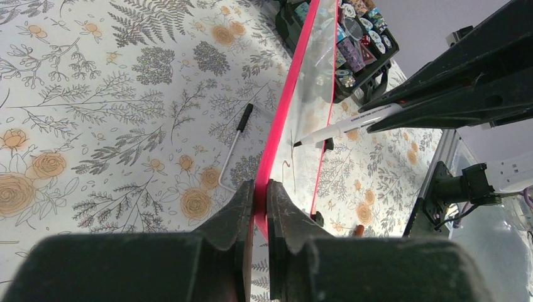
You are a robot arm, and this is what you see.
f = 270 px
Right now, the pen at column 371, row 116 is 0.101 metres from the gripper tips.
